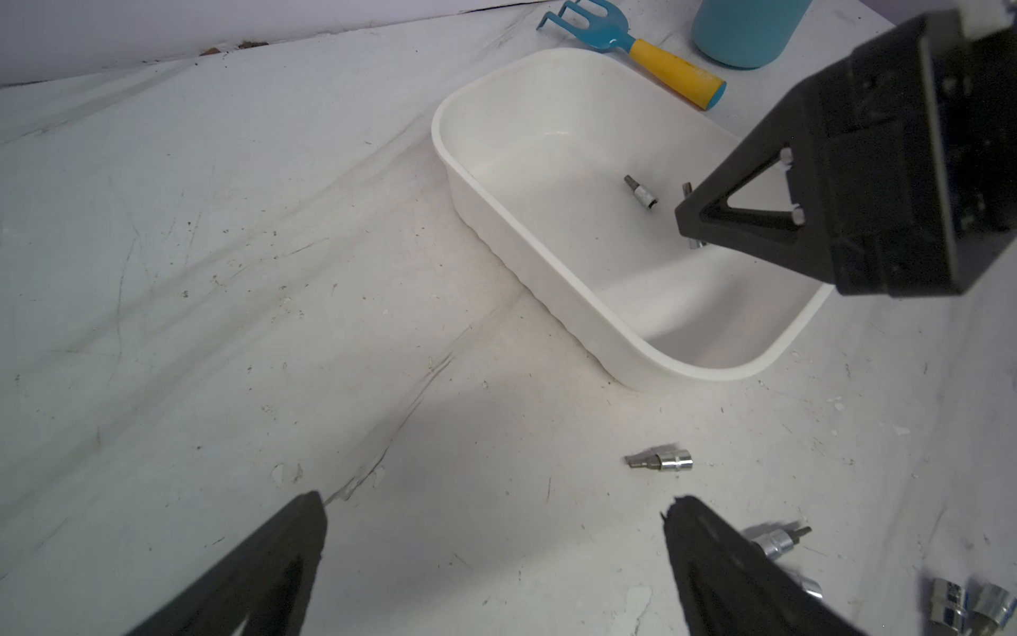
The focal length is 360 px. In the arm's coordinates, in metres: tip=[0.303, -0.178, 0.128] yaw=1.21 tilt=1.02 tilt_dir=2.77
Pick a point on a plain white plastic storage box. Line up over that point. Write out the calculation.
Plain white plastic storage box: at (542, 135)
Where the gripper would land: (495, 532)
Offset right in the image ≈ 0.039 m
Offset up in the image ≈ 0.286 m
Image right, in the arm's axes = (cos(yaw), sin(yaw)) = (cos(1.21), sin(1.21)) = (0.353, 0.936)
Image up, in the arm's axes = (-sin(yaw), cos(yaw)) = (-0.936, 0.353)
Move = offset right × image right + offset up × image up = 0.039 × (0.353, 0.936) + 0.286 × (-0.936, 0.353) = (-0.254, 0.137) m
New position = tip + move = (0.303, -0.178) + (-0.254, 0.137) = (0.049, -0.041) m
Length of the move = √((-0.254)² + 0.137²) = 0.289 m
Already lined up (within 0.02 m)? 0.289 ≥ 0.02, so no
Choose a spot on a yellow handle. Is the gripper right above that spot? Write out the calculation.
Yellow handle: at (697, 85)
Where the gripper would land: (495, 532)
Offset right in the image ≈ 0.193 m
Offset up in the image ≈ 0.351 m
Image right, in the arm's axes = (cos(yaw), sin(yaw)) = (cos(1.21), sin(1.21)) = (0.353, 0.936)
Image up, in the arm's axes = (-sin(yaw), cos(yaw)) = (-0.936, 0.353)
Move = offset right × image right + offset up × image up = 0.193 × (0.353, 0.936) + 0.351 × (-0.936, 0.353) = (-0.260, 0.305) m
New position = tip + move = (0.303, -0.178) + (-0.260, 0.305) = (0.043, 0.127) m
Length of the move = √((-0.260)² + 0.305²) = 0.401 m
Lined up (within 0.02 m)? 0.401 ≥ 0.02, so no
